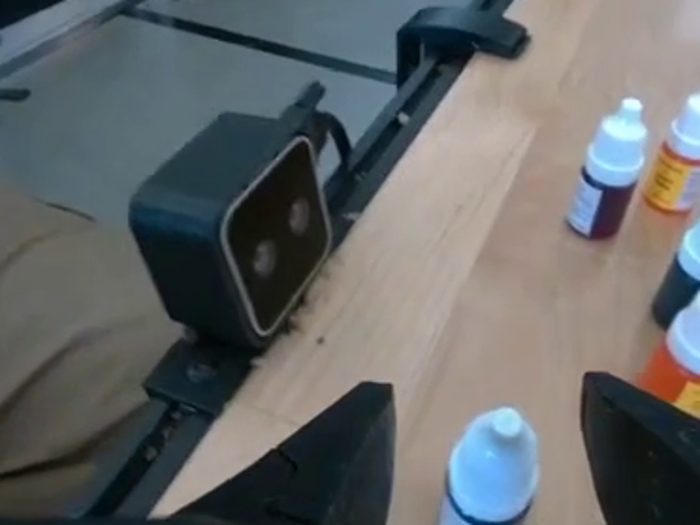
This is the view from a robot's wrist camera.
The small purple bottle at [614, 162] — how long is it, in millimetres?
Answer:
Somewhere around 46 millimetres.
